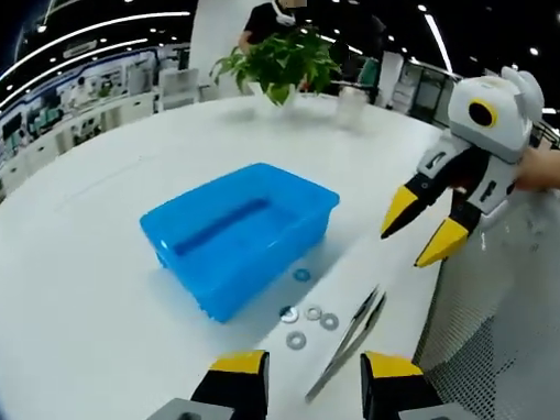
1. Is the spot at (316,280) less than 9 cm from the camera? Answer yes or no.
no
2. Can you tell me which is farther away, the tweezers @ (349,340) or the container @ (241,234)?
The container is deeper.
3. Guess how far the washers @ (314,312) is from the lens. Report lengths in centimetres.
Its depth is about 18.1 cm.
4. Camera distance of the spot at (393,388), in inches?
About 2.3 in.
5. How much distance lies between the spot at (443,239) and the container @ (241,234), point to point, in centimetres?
It comes to 20.1 cm.
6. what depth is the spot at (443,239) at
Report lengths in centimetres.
It's roughly 14.2 cm from the lens.
